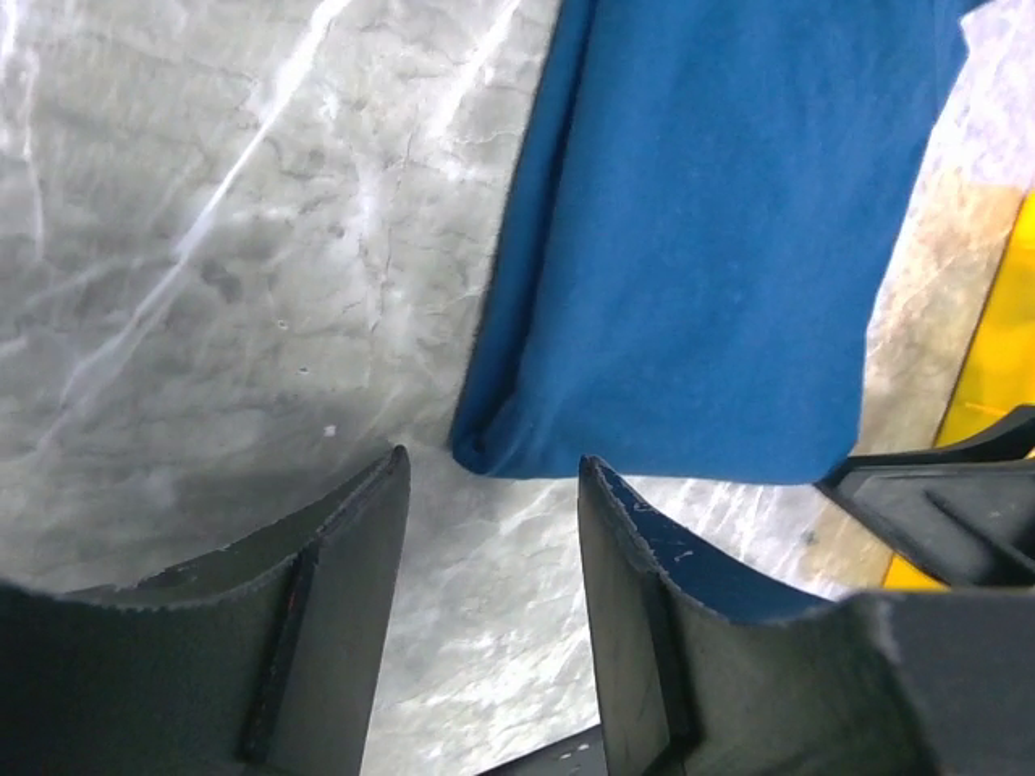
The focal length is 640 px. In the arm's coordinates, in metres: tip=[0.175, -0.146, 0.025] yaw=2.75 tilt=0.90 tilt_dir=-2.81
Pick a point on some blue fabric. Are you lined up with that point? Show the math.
Blue fabric: at (720, 162)
Where the gripper would land if lowered straight down: (449, 446)
Gap right in the image ≈ 0.088 m
Gap up in the image ≈ 0.069 m
Image right, in the arm's axes = (cos(yaw), sin(yaw)) = (cos(2.75), sin(2.75)) = (-0.924, 0.382)
Image up, in the arm's axes = (-sin(yaw), cos(yaw)) = (-0.382, -0.924)
Move = gap right * image right + gap up * image up = 0.088 * (-0.924, 0.382) + 0.069 * (-0.382, -0.924) = (-0.108, -0.030) m
Target = tip + move = (0.175, -0.146) + (-0.108, -0.030) = (0.067, -0.176) m
Distance to move = sqrt((-0.108)^2 + (-0.030)^2) = 0.112 m
Lined up (within 0.02 m)? 0.112 >= 0.02, so no
